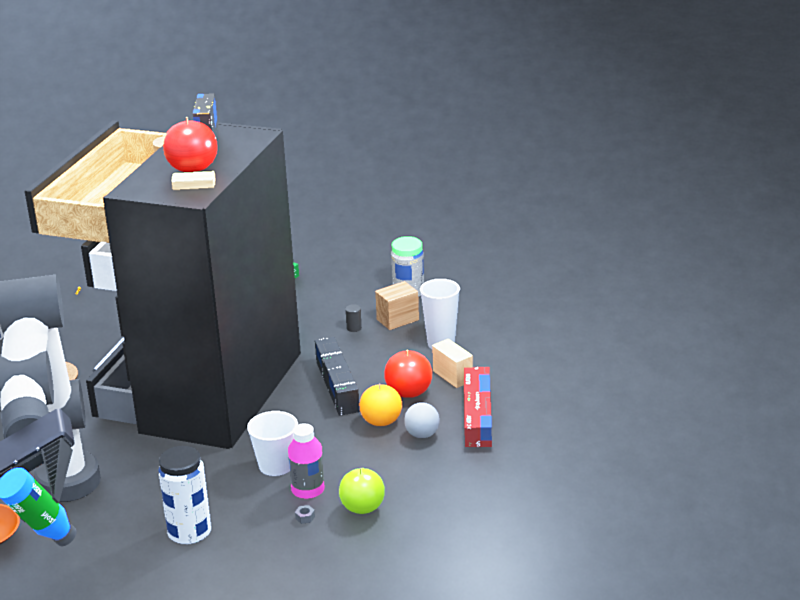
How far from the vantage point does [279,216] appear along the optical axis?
7.970 feet

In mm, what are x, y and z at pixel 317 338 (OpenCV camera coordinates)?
(-151, 71, 2654)

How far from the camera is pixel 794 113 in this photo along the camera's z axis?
3485 mm

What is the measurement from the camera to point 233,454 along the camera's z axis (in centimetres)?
234.7

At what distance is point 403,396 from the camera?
2454 millimetres

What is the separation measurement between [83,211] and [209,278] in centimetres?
22.6

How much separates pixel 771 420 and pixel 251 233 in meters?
0.903

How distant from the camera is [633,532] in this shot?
7.025 feet

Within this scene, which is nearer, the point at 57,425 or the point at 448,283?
the point at 57,425

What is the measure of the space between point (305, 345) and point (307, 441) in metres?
0.453

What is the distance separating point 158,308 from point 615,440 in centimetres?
76.2

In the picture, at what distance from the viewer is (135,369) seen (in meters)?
2.341

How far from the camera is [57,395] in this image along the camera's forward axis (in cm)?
216.1

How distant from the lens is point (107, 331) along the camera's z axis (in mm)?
2702

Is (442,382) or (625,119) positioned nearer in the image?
(442,382)

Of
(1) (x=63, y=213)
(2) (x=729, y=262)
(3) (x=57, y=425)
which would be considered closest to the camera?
(3) (x=57, y=425)

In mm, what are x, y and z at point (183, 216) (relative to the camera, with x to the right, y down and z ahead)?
(-323, -125, 2161)
